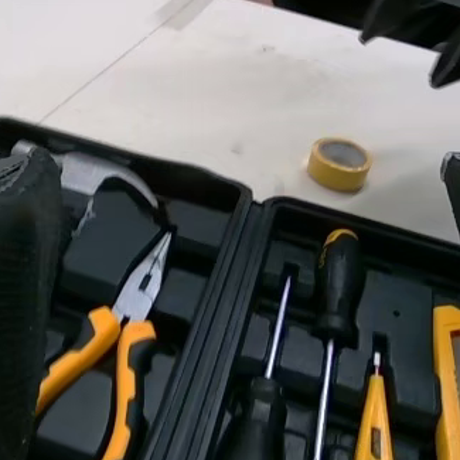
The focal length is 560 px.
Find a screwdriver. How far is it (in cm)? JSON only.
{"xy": [340, 273], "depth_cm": 30.0}
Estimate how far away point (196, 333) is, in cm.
25.9
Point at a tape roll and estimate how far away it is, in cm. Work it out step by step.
Position in the image: (340, 162)
Edges: (311, 157), (367, 171)
Size in pixels = √((367 - 311)² + (171 - 157)²) = 58 px
Physical size ≈ 4.2 cm
Distance from the camera = focal length × physical size / size in pixels = 560 × 4.2 / 58 = 40.6 cm
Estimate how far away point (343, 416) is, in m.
0.253
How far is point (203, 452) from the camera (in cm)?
21.7
